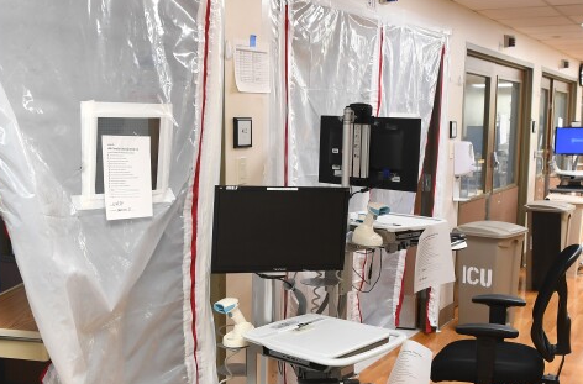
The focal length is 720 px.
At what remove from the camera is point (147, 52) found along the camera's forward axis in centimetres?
249

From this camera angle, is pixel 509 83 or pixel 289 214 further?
pixel 509 83

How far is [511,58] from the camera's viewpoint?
6906 mm

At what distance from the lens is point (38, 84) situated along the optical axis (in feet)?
6.70

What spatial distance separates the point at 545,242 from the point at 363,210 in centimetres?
301

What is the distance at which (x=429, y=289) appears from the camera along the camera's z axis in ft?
16.5

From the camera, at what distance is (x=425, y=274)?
13.3ft

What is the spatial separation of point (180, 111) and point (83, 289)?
0.81 m

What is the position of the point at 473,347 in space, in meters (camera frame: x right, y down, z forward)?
(0.78, 0.68, 3.21)

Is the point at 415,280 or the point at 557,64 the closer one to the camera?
the point at 415,280

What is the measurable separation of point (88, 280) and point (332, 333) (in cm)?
92

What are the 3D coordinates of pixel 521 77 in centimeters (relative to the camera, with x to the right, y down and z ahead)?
(226, -112, 764)

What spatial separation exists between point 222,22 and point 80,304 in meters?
1.32

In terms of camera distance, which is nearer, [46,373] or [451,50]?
[46,373]

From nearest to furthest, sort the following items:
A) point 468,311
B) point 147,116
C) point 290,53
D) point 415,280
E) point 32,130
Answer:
point 32,130 → point 147,116 → point 290,53 → point 415,280 → point 468,311

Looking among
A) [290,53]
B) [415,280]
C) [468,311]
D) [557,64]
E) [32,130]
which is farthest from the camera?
[557,64]

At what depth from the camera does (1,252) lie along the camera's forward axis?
3219 mm

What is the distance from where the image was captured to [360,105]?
331 cm

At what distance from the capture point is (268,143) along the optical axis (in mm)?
3324

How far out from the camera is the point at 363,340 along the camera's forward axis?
253 centimetres

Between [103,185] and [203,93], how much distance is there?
64cm

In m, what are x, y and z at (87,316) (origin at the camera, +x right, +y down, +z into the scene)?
(-0.63, 0.38, 2.15)

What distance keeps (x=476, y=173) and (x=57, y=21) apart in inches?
190
